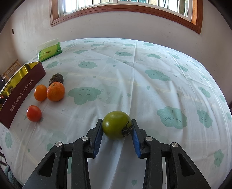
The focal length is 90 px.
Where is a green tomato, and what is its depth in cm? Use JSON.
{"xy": [116, 123], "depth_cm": 9.8}
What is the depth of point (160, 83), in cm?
18.9
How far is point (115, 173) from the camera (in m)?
0.083
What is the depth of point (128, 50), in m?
0.327
